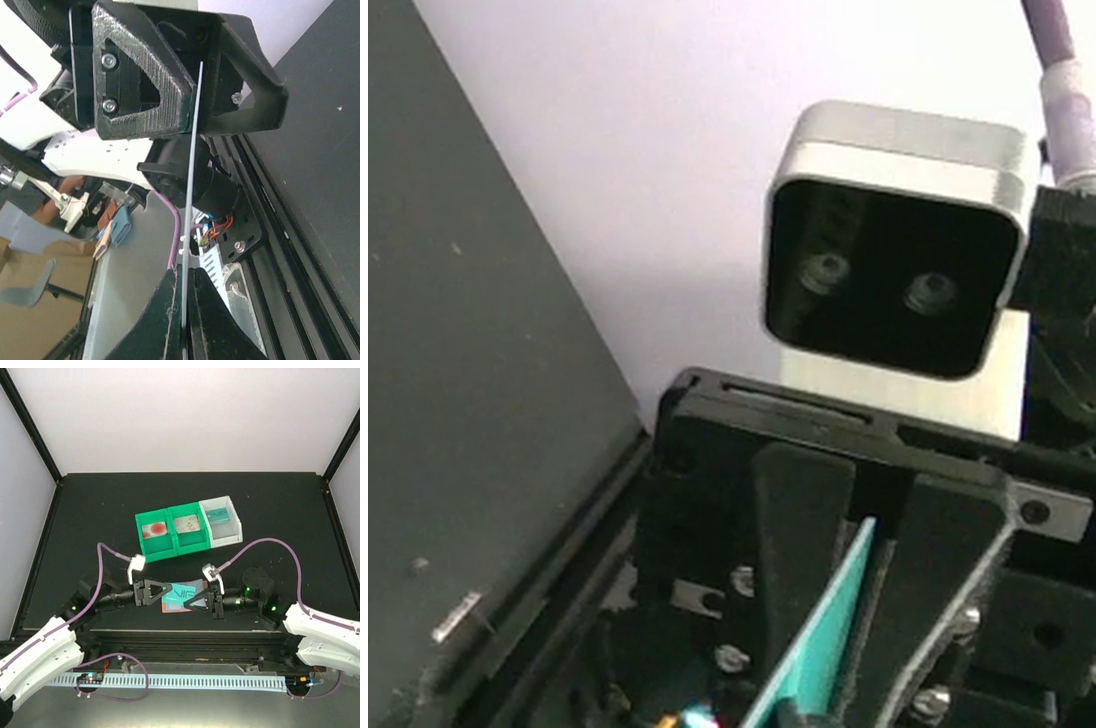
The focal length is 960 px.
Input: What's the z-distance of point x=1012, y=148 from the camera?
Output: ~16.5cm.
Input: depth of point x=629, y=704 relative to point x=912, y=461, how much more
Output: ~28.9cm.
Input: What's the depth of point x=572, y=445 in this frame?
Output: ~59.7cm.
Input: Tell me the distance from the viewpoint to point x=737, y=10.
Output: ~71.1cm.
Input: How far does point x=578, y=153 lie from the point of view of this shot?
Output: ~75.1cm.
